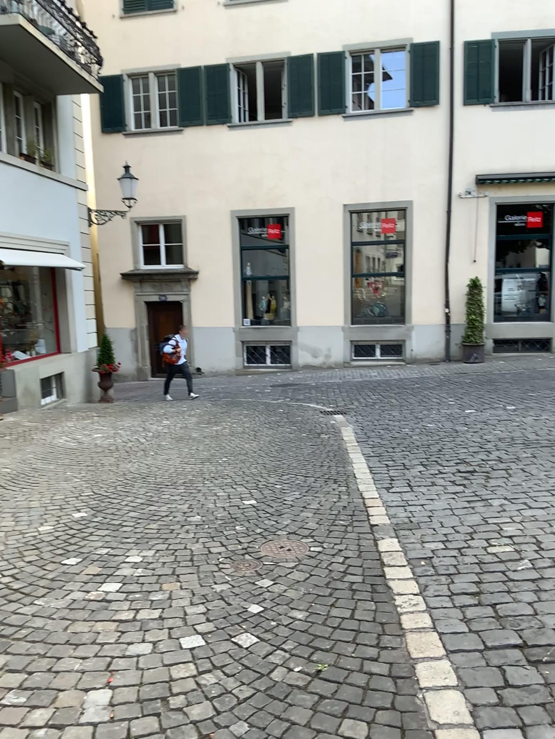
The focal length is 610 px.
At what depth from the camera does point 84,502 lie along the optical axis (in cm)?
474

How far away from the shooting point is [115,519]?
4324mm

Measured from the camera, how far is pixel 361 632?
2.73 meters

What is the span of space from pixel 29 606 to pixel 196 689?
1.18m

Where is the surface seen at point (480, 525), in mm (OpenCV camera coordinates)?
(1297, 1020, 3963)

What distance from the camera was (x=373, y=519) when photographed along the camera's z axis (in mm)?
4199

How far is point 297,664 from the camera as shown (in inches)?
97.7

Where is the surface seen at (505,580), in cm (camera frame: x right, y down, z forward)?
(117, 110, 316)

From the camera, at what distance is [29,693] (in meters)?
2.31

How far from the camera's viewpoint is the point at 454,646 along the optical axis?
256cm

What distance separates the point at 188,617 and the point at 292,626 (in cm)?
49

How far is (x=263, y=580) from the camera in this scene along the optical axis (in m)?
3.28

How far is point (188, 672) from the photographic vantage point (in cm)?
242

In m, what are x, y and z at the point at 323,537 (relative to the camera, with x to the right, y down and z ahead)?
(0.29, 1.08, 3.91)
